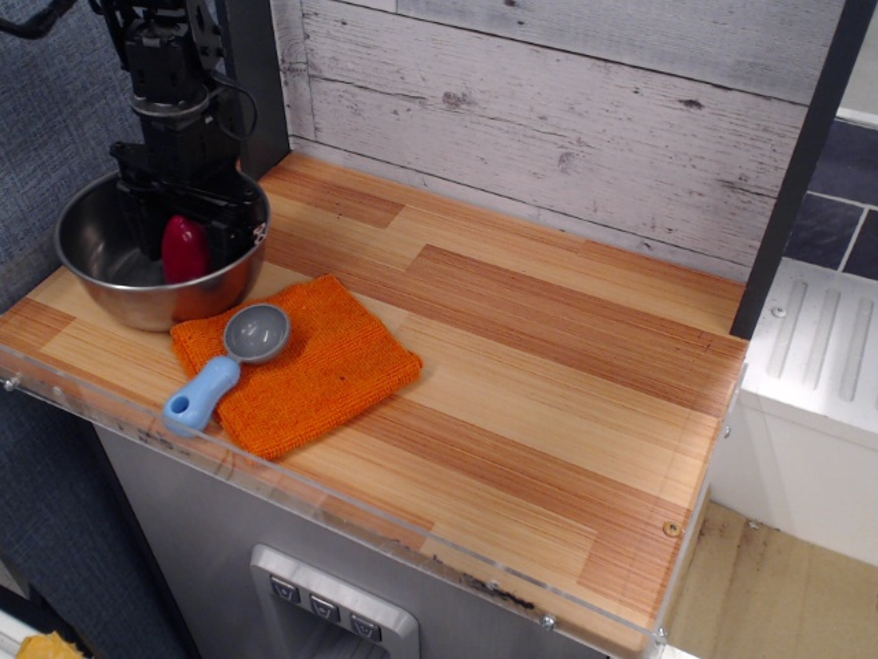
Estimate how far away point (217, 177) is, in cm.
46.7
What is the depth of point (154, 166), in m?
0.46
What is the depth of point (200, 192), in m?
0.46
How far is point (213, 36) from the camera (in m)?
0.43
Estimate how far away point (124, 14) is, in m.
0.42
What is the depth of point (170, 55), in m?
0.41
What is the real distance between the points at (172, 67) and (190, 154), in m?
0.05
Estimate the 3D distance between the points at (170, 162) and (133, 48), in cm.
6.3
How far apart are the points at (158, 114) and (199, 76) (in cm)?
2.9
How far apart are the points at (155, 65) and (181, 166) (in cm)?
5.6
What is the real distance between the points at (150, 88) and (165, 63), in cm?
1.7
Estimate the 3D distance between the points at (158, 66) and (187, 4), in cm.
3.8
